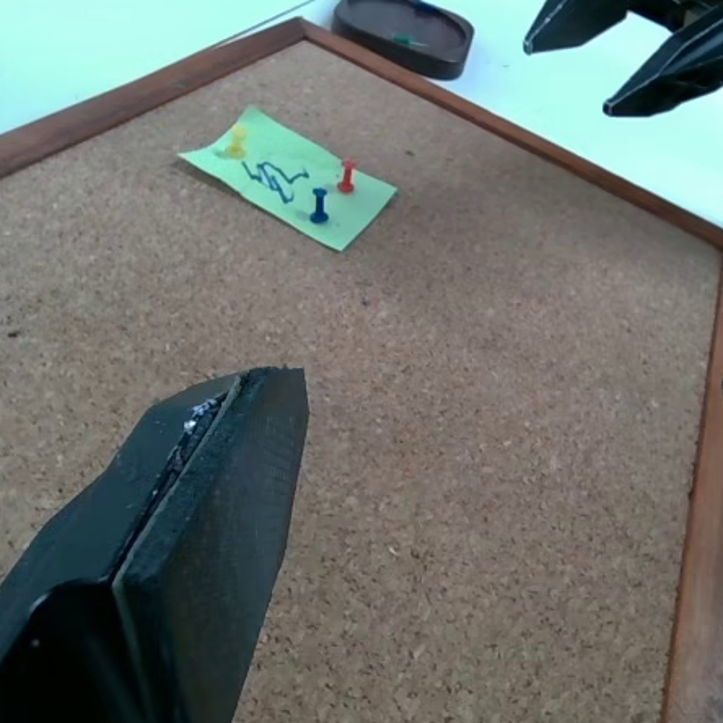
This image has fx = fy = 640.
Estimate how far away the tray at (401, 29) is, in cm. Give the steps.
Actual size ≈ 8.7 cm
Endpoints: (337, 4), (467, 56)
Size in the image = √((467 − 337)² + (56 − 4)²) = 140 px
Depth = focal length × actual size ÷ size in the image = 640 × 8.7 ÷ 140 = 39.8 cm
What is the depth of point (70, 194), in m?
0.23
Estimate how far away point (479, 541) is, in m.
0.18
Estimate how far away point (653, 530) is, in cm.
20.1
